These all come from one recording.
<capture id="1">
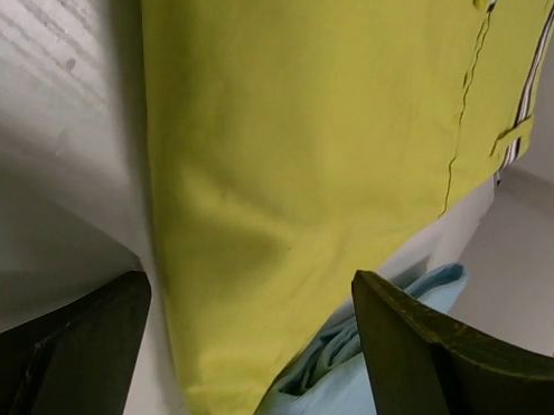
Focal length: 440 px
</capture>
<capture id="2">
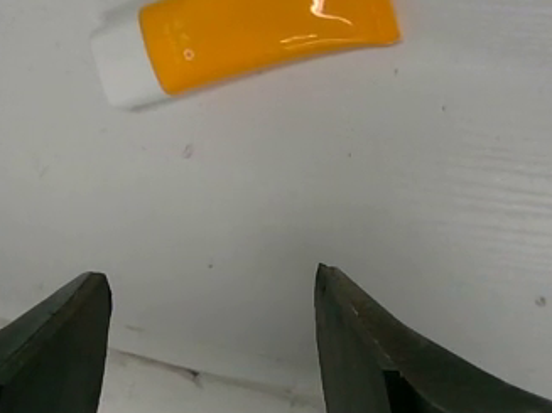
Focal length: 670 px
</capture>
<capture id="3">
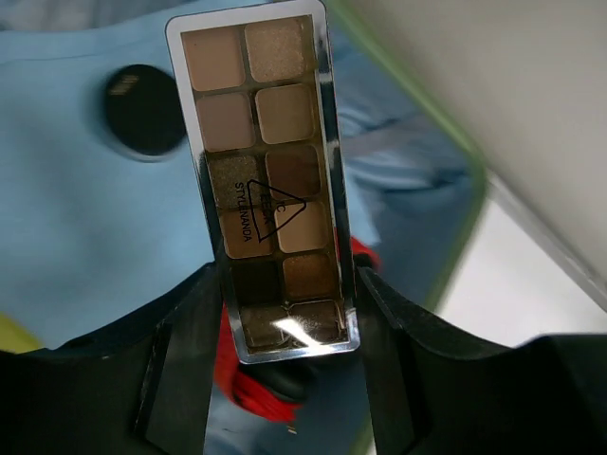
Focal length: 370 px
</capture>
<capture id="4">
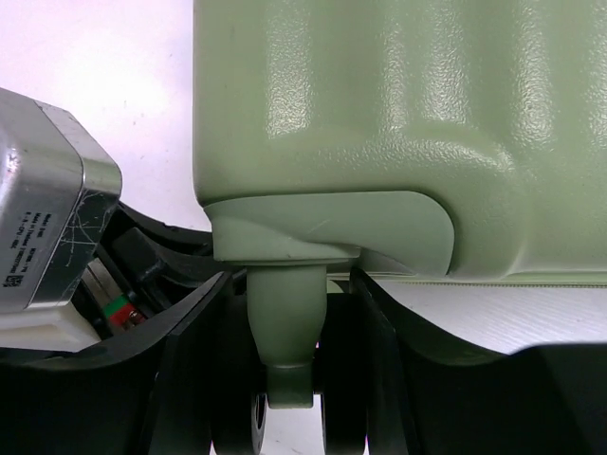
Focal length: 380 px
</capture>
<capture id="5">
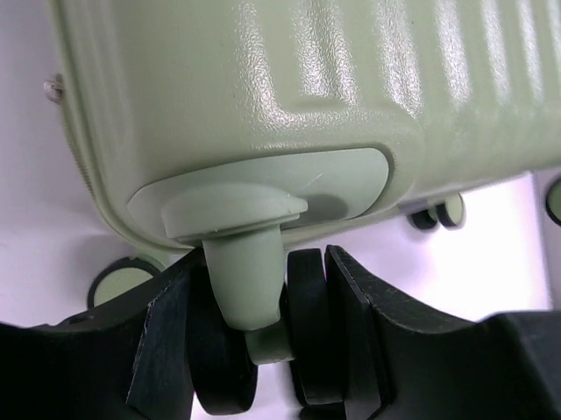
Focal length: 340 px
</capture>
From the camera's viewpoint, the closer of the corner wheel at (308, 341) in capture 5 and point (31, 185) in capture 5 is the corner wheel at (308, 341) in capture 5.
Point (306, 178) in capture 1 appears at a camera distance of 145 mm.
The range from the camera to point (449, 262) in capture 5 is 487 mm.
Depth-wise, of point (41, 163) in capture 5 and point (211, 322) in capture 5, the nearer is point (211, 322) in capture 5.
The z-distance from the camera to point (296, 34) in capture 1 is 111 mm.
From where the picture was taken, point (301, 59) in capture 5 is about 92 mm away.
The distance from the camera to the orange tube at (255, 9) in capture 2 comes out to 231 mm.
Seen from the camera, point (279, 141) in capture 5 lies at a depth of 93 mm.
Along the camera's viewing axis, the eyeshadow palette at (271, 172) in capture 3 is 123 mm out.
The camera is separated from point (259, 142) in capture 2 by 267 mm.
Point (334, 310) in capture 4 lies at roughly 99 mm from the camera.
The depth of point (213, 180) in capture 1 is 124 mm.
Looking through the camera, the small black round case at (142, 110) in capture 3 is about 247 mm away.
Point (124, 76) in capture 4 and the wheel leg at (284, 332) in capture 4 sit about 397 mm from each other.
